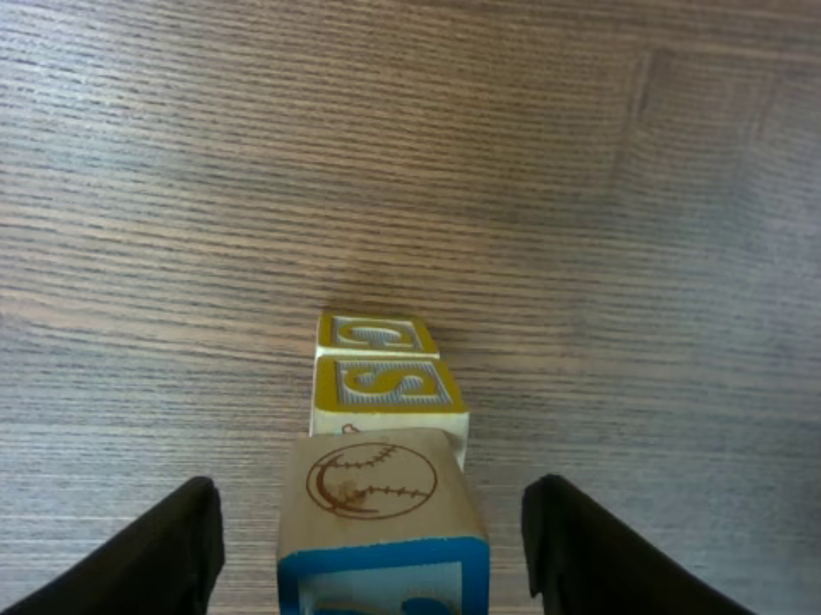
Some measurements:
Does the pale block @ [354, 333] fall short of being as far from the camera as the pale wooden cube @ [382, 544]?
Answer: no
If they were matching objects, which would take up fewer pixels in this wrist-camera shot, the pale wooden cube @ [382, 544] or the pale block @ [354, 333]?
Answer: the pale block
